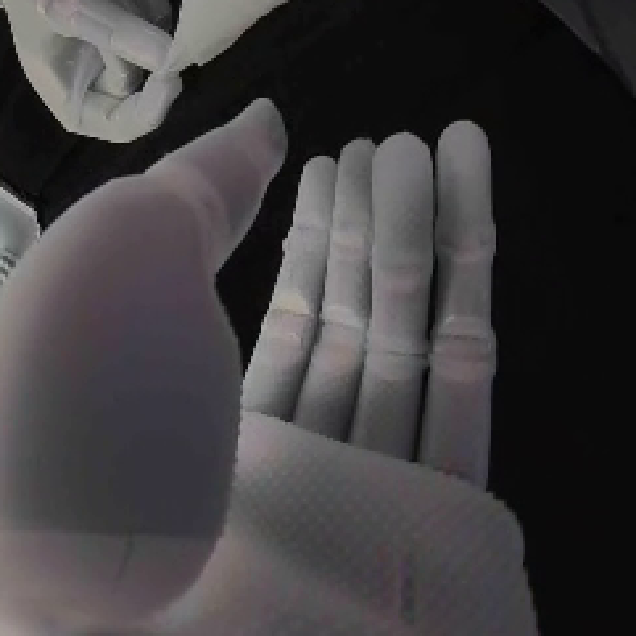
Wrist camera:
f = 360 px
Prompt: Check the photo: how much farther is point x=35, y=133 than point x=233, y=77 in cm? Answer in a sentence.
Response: From the camera, point x=35, y=133 is more distant than point x=233, y=77 by 22.3 cm.

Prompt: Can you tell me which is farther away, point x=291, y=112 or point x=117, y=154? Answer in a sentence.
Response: Comparing point x=117, y=154 and point x=291, y=112, the more distant object is point x=117, y=154.

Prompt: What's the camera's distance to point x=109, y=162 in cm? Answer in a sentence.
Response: The image puts point x=109, y=162 at a depth of 111.0 cm.

